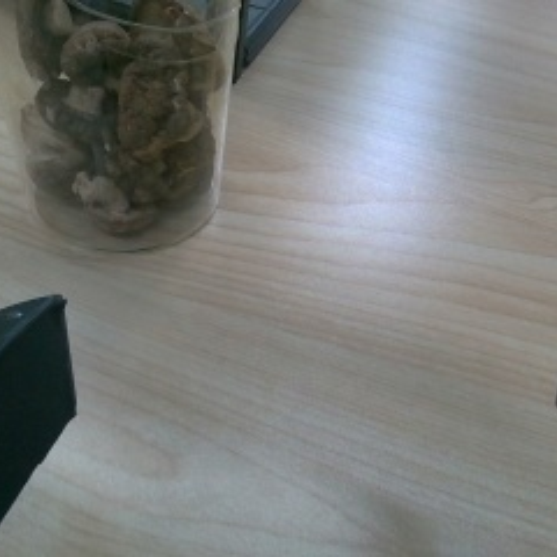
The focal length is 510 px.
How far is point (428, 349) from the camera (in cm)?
15.1
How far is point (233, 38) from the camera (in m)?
0.14
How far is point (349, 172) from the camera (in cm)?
20.4
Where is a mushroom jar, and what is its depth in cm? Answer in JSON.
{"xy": [114, 66], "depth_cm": 12.6}
